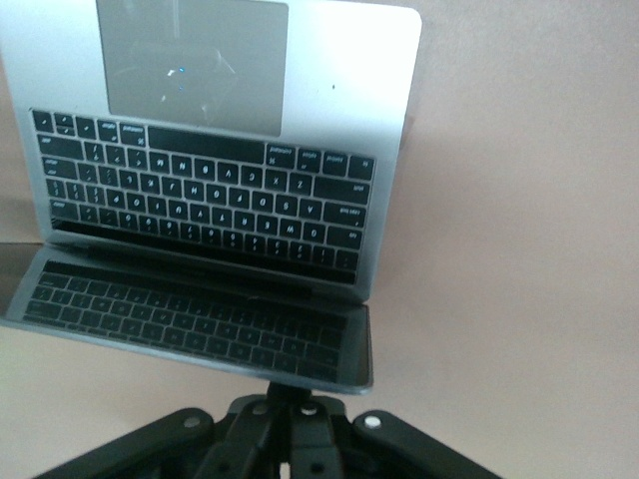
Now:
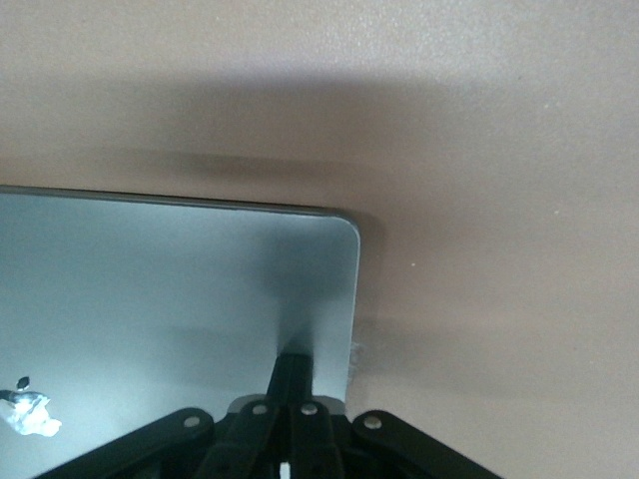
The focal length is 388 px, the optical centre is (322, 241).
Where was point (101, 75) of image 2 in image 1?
out of view
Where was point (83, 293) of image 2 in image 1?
[247, 62]
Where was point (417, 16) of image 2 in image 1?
out of view
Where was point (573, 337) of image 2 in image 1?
[547, 109]
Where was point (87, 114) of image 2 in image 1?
out of view
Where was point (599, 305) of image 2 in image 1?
[564, 84]
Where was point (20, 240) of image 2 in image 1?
[217, 23]
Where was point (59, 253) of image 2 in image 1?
[238, 32]
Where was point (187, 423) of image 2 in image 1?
on the gripper
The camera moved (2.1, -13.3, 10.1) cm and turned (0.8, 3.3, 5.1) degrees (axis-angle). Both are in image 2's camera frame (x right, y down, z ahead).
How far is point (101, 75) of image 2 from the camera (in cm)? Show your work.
Same point in image 1: out of view, so can't triangulate
Estimated depth: about 13.1 cm
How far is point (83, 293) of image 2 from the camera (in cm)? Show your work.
Same point in image 1: (247, 62)
Lens distortion: small
Corrected for the turn = (247, 62) rotated by (-0.8, -3.3, -5.1) degrees = (209, 74)
Shift in y = 74 - 293 = -219 px
Pixels from centre = 74 - 241 = -167 px
Depth = (focal length * move down - pixels from centre * move ahead) / shift = (388 * (-13.3) - (-167) * 10.1) / (-219) = (-5160.4 - (-1686.7)) / (-219) = -3473.7 / (-219) = 15.9 cm
